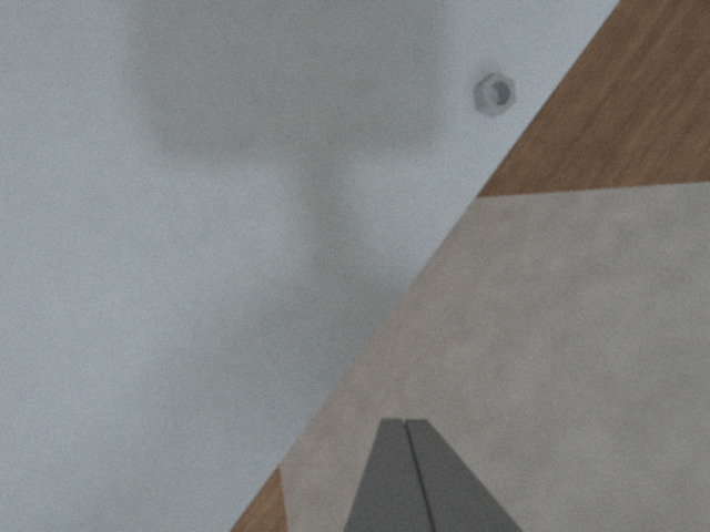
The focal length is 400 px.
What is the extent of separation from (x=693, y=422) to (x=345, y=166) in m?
0.393

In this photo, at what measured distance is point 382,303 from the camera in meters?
0.114

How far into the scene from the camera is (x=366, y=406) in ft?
2.470

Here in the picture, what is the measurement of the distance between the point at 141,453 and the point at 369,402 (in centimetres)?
68.6

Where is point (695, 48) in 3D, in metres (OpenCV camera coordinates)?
(0.921, -0.590, 1.095)

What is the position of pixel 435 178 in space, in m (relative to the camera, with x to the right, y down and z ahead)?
(0.023, -0.024, 0.113)

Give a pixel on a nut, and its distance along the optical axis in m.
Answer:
(503,92), 0.113 m

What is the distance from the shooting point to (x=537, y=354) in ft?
1.664

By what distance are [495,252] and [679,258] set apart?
31.0cm

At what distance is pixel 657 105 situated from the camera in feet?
3.563

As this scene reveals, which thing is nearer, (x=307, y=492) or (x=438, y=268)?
(x=307, y=492)

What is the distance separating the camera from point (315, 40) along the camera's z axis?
10.0cm

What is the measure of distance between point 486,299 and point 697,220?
0.951ft

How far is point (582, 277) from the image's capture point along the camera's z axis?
52.5 centimetres

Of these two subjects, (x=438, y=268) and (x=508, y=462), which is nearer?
(x=508, y=462)

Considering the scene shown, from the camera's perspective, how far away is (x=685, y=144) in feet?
3.697

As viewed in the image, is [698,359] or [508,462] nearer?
[698,359]

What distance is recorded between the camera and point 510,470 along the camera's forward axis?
0.438 m
